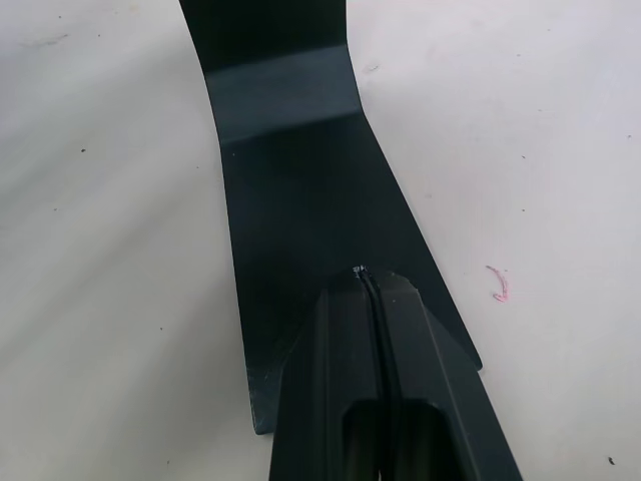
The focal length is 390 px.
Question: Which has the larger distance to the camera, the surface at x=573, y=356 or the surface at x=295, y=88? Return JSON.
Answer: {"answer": "surface at x=295, y=88"}

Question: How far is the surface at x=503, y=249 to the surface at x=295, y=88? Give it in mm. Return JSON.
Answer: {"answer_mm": 81}

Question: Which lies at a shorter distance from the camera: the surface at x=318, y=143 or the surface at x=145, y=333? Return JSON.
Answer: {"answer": "surface at x=145, y=333"}

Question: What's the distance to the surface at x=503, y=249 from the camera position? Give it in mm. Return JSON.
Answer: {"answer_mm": 111}

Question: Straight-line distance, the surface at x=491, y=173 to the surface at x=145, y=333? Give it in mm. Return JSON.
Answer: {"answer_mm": 113}

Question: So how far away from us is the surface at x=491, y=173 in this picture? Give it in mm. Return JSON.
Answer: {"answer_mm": 125}

